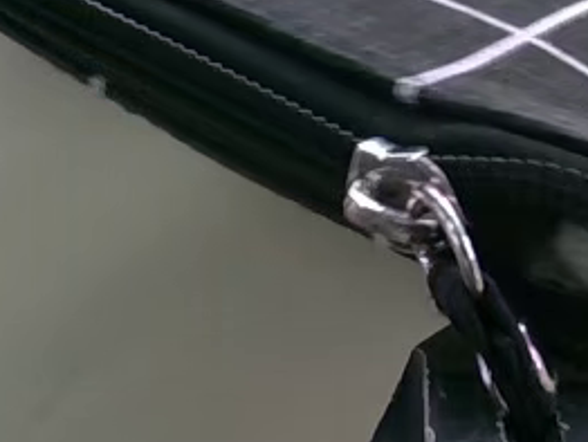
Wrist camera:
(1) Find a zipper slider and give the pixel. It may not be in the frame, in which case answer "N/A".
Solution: (391, 194)
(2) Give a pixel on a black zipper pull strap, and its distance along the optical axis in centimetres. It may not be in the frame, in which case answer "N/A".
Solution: (492, 321), 7.5 centimetres
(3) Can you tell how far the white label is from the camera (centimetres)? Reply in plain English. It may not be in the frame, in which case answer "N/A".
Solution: N/A
